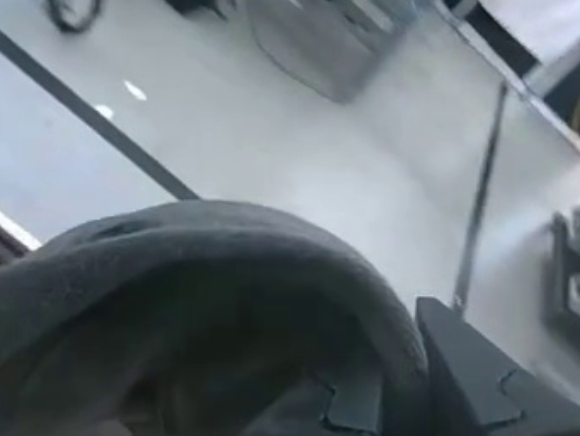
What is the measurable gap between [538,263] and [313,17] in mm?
1781

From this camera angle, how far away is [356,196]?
90.70 inches

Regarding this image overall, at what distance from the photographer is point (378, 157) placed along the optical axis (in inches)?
101.63

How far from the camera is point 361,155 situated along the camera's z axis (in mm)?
2504

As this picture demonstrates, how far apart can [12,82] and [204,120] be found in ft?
2.029

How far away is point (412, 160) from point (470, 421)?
2.776m

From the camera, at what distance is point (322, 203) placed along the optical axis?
2.148 metres

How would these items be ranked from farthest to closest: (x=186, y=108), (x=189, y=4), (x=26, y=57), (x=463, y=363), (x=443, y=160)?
(x=443, y=160)
(x=189, y=4)
(x=186, y=108)
(x=26, y=57)
(x=463, y=363)

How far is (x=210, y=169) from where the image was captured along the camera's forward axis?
1.908 metres

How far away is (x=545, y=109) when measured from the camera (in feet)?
14.603

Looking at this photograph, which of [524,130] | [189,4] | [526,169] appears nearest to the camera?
[189,4]

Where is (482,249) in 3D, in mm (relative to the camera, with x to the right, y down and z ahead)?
(952, 156, 2639)

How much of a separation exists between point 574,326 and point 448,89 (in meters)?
1.740

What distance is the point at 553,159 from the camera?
3994 mm

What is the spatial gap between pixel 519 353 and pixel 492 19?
3009 millimetres

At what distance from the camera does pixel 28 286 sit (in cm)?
9.3

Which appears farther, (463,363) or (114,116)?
(114,116)

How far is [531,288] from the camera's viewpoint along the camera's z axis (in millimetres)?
2698

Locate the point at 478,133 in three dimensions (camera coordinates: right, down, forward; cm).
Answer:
(122.0, -54.1, 345.7)

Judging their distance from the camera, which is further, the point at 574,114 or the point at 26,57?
the point at 574,114

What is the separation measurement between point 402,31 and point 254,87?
2.378 ft

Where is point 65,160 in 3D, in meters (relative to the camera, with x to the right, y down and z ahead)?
(-0.621, -0.158, 1.605)

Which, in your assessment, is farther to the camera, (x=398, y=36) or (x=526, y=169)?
(x=526, y=169)
